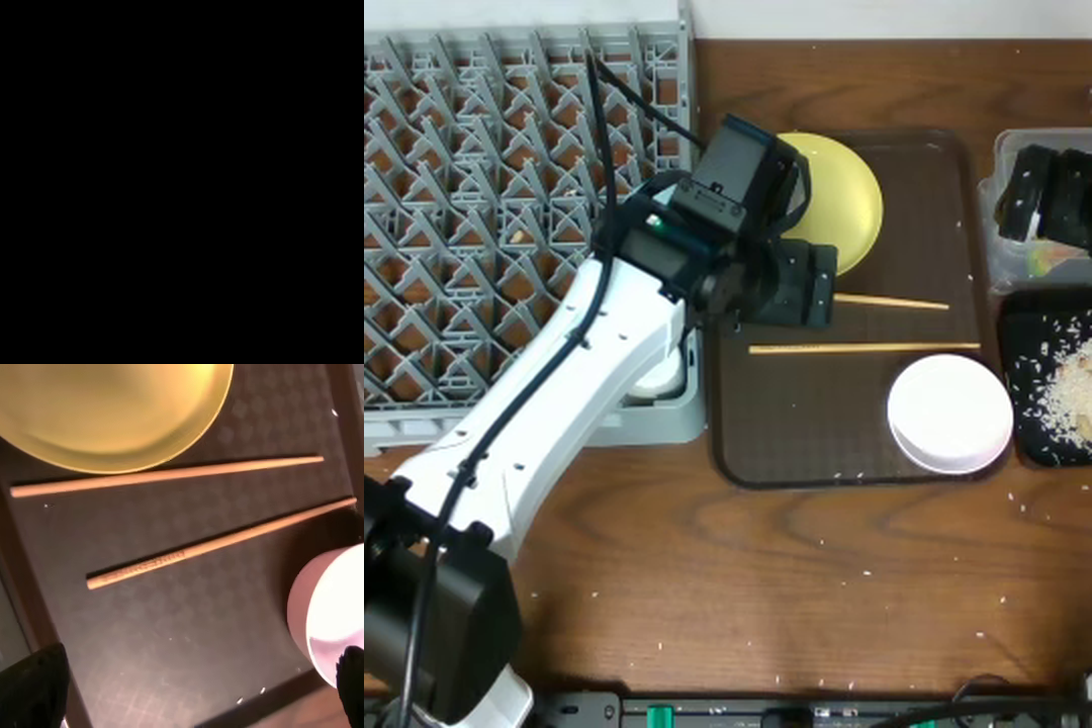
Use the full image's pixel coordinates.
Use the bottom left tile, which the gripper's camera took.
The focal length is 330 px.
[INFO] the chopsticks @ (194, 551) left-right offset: left: 0.7 centimeters
